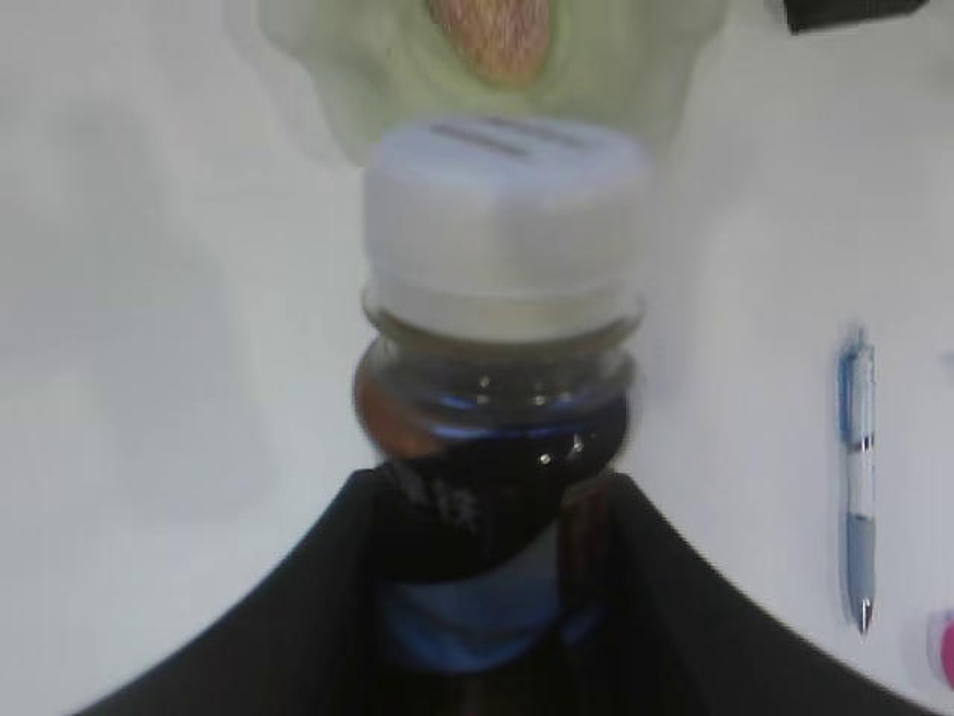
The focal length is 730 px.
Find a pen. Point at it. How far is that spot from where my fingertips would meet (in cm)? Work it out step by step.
Where the fingertips would meet: pixel (490, 527), depth ~ 12.0 cm
Pen: pixel (859, 354), depth ~ 37.5 cm
Ahead = object depth - fingertip depth = 37.5 - 12.0 = 25.5 cm
Right of the fingertips ~ 19.1 cm
Down from the fingertips ~ -2.1 cm
Total distance = sqrt(ahead**2 + right**2 + down**2) = sqrt(25.5**2 + 19.1**2 + (-2.1)**2) = 31.9 cm
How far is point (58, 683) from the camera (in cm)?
35.0
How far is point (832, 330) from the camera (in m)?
0.385
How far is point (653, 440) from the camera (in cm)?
37.5
